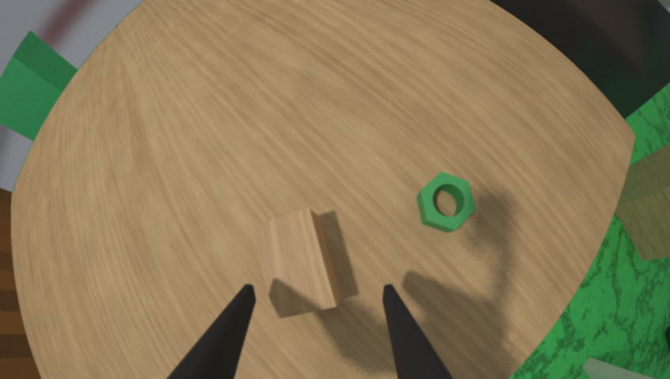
How far is the nut seen at (458, 195) to pixel (266, 363)? Round it. ~8 in
At what distance from the camera does pixel (90, 58) appear? Round it. ~16 in
What's the camera's distance to pixel (171, 28)? Round it. ~13 in
How far back from the lens is pixel (266, 363)? Round it. ~7 in
